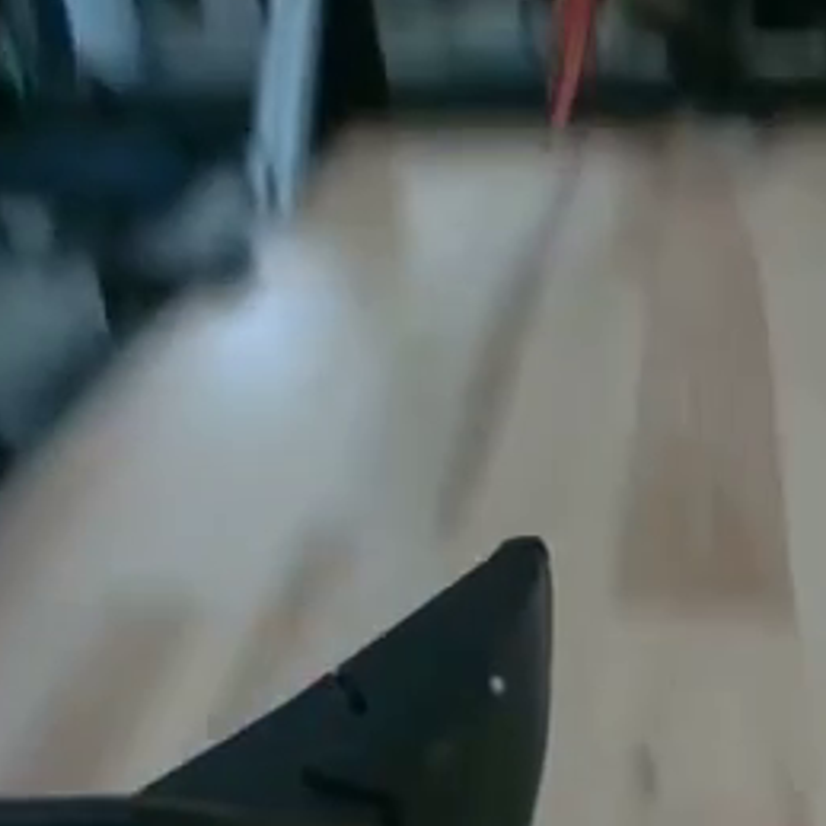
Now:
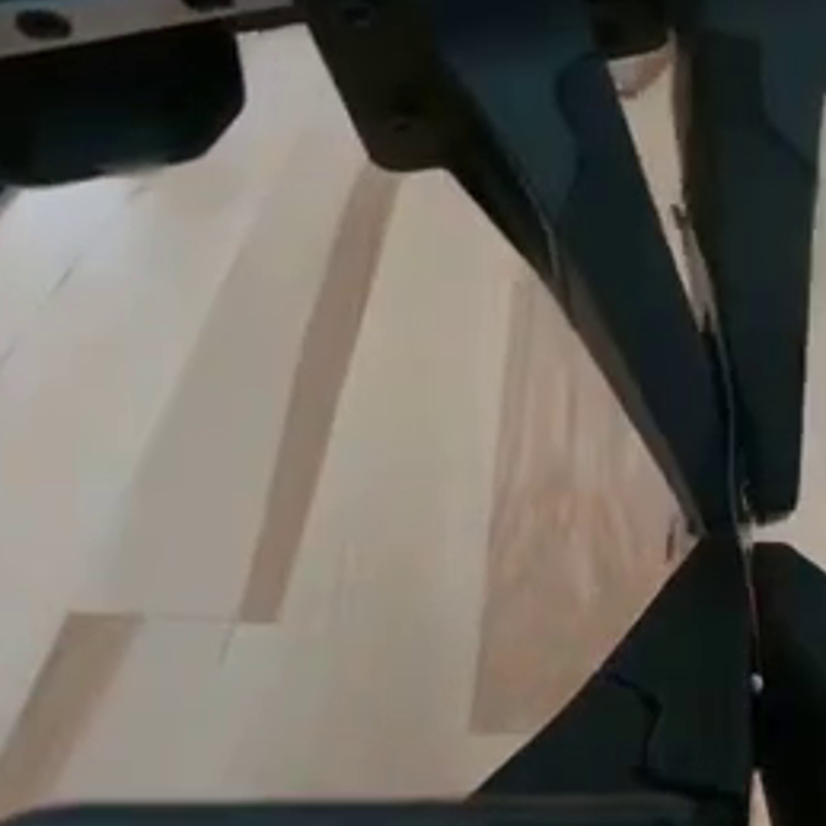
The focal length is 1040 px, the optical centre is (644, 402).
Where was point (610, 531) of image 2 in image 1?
[726, 474]
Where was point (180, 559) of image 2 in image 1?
[387, 502]
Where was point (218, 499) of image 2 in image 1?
[415, 463]
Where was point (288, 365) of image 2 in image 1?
[467, 377]
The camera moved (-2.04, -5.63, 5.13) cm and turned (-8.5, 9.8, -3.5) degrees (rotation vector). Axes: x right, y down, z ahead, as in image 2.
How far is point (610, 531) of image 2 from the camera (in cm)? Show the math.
In image 1: (726, 474)
Lens distortion: small
With the camera's turn undone = (726, 474) rotated by (8.5, -9.8, 3.5) degrees = (548, 319)
Disparity in y = 319 - 531 = -212 px
Pixels from centre = 319 - 402 = -83 px
Depth = (focal length * move down - pixels from centre * move ahead) / disparity = (1040 * (-5.63) - (-83) * 5.13) / (-212) = (-5855.2 - (-425.79)) / (-212) = -5429.41 / (-212) = 25.6 cm
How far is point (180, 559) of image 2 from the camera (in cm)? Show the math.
In image 1: (387, 502)
Lens distortion: small
With the camera's turn undone = (387, 502) rotated by (8.5, -9.8, 3.5) degrees = (187, 326)
Disparity in y = 326 - 559 = -233 px
Pixels from centre = 326 - 402 = -76 px
Depth = (focal length * move down - pixels from centre * move ahead) / disparity = (1040 * (-5.63) - (-76) * 5.13) / (-233) = (-5855.2 - (-389.88)) / (-233) = -5465.32 / (-233) = 23.5 cm
